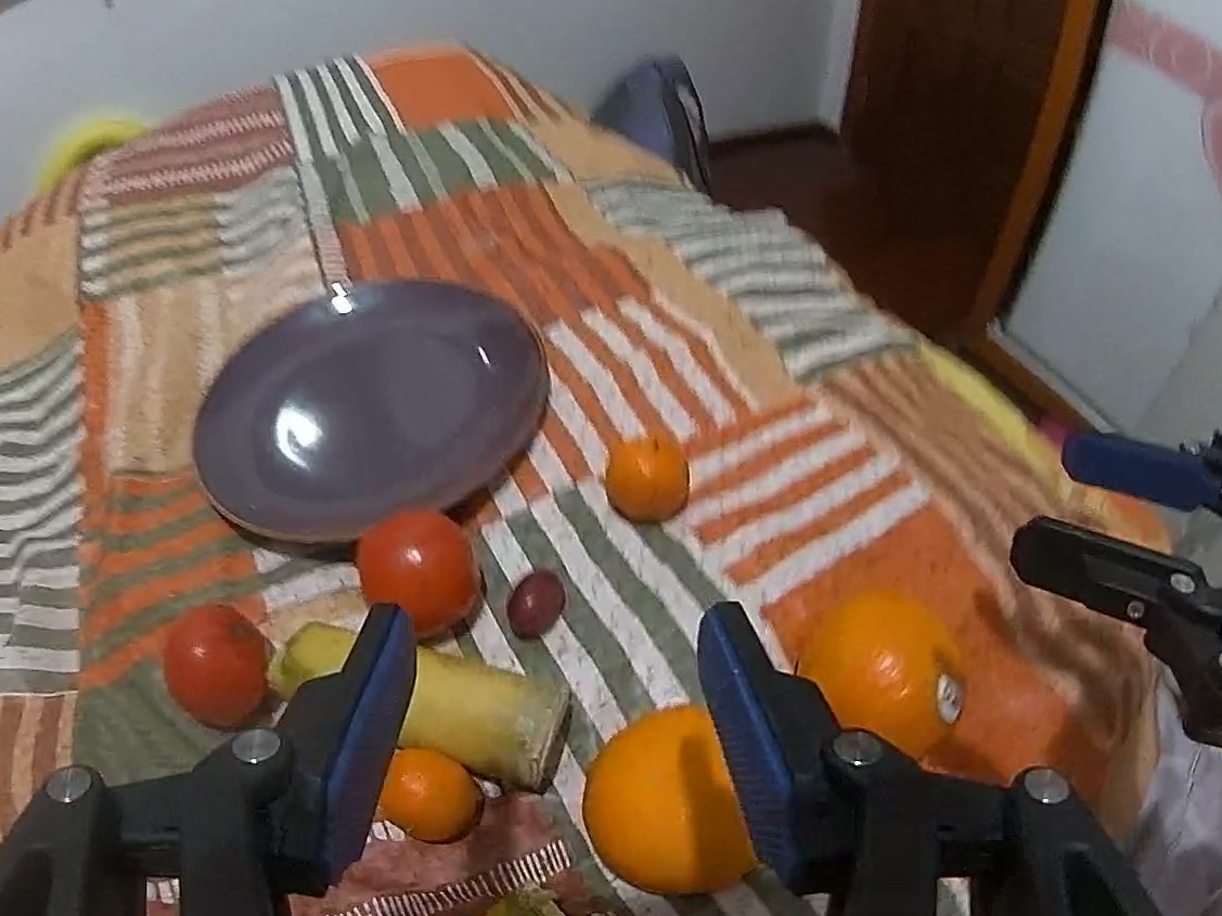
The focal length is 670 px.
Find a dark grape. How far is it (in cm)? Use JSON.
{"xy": [534, 604], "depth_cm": 25.3}
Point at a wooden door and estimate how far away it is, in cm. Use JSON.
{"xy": [970, 22], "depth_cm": 130.5}
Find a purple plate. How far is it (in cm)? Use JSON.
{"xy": [298, 444], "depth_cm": 33.2}
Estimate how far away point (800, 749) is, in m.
0.075
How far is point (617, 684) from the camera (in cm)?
23.5
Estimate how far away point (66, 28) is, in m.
0.774
